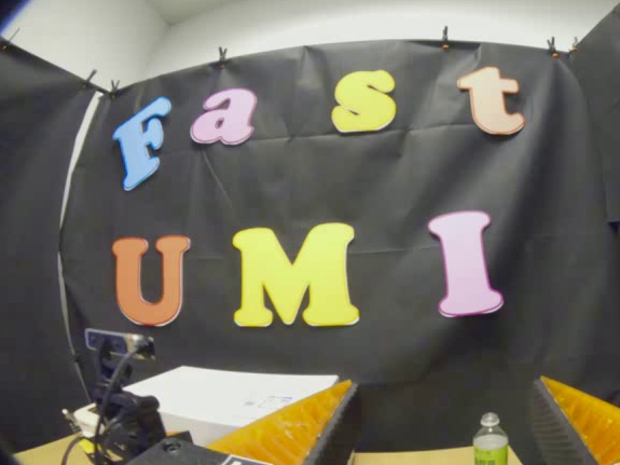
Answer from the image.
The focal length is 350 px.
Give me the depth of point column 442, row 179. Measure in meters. About 0.856 m.
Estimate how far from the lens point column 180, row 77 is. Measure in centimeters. I'd estimate 114.7 cm.
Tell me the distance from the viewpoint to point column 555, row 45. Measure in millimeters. Approximately 922 mm.
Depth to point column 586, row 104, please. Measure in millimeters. It's roughly 752 mm from the lens.
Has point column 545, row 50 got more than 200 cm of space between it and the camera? Nope.
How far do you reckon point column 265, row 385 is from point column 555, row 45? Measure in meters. Approximately 1.616 m.
